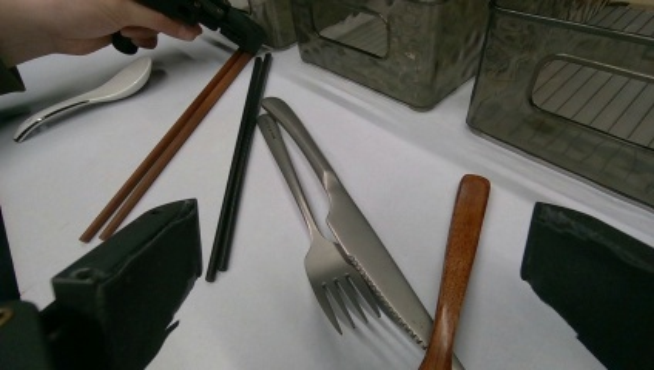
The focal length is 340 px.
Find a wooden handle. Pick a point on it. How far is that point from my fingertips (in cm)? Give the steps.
Where the fingertips would meet: at (352, 211), depth ≈ 11.2 cm
Wooden handle: at (460, 247), depth ≈ 16.1 cm
Forward = object depth − fingertip depth = 16.1 − 11.2 = 4.9 cm
Right of the fingertips ≈ 5.6 cm
Down from the fingertips ≈ 2.1 cm
Distance = √(forward² + right² + down²) = √(4.9² + 5.6² + 2.1²) = 7.7 cm
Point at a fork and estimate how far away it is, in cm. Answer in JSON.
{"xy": [324, 267], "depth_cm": 16.8}
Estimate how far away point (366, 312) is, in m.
0.152
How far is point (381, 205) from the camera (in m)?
0.192
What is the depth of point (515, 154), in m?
0.202
